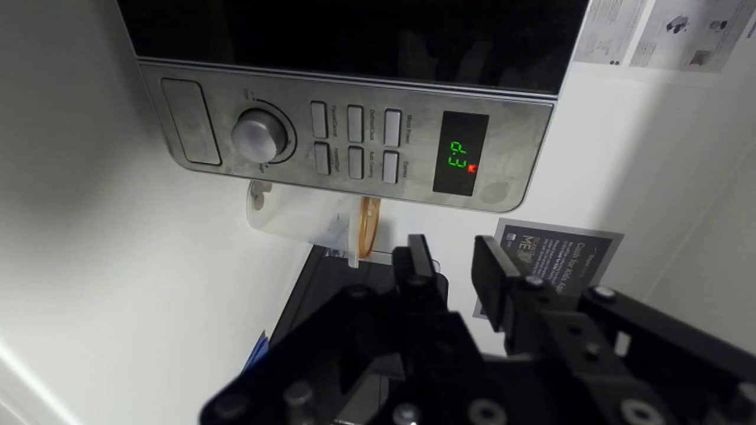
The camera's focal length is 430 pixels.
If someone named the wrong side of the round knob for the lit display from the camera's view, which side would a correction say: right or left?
right
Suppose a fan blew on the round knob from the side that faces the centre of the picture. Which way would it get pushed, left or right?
left
